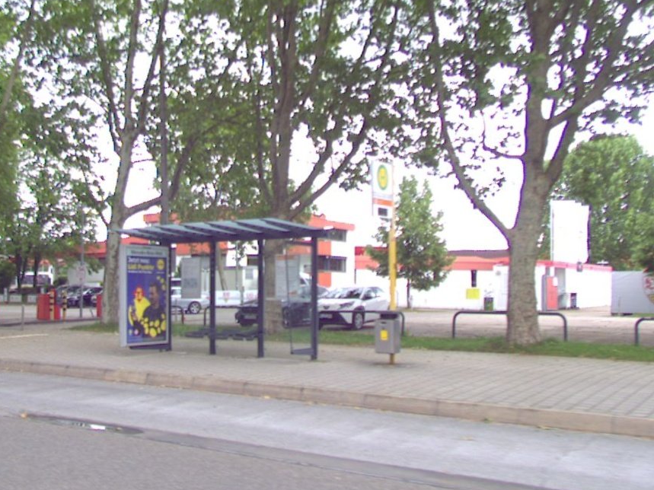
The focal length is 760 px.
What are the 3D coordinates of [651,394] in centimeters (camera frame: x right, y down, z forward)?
(397, 182, 1010)

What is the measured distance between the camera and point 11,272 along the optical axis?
64267 mm

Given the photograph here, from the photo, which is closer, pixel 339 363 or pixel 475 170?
pixel 339 363

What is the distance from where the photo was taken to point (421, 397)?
32.7 feet

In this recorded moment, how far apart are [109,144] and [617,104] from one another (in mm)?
17977

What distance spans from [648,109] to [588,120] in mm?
1598

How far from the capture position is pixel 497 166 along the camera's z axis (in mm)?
21189

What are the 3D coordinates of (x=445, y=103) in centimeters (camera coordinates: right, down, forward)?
(312, -375, 2161)

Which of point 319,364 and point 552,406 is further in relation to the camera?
point 319,364

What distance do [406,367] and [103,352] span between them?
264 inches

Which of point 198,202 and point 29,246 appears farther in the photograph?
point 29,246

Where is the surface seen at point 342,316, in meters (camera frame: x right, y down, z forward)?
(0.44, 2.28, 25.35)

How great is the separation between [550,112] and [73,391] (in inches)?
470

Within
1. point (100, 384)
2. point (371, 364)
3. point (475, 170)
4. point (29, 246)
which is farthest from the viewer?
point (29, 246)

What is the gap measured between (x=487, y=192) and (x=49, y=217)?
159 feet

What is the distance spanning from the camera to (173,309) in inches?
623

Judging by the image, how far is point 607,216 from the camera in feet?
254

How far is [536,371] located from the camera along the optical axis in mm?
12513

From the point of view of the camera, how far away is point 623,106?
78.6 ft

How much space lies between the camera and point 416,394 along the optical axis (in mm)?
10050

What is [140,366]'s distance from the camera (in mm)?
13094

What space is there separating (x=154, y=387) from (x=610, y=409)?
21.3 ft

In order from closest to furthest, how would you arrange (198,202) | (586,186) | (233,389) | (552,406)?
(552,406) → (233,389) → (586,186) → (198,202)
